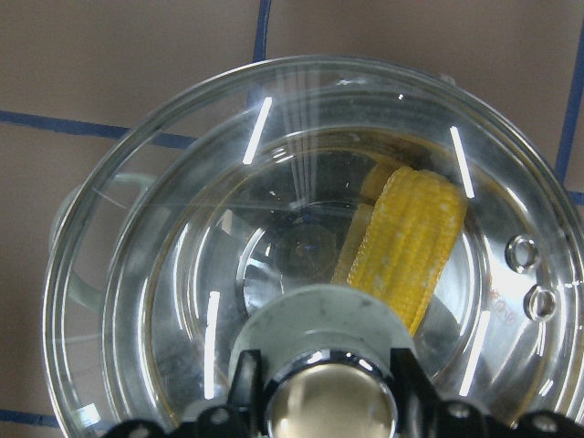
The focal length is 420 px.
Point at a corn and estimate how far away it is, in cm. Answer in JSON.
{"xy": [411, 237], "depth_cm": 23.2}
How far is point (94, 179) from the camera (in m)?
0.190
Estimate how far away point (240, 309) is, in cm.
26.3
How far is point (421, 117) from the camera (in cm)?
20.8
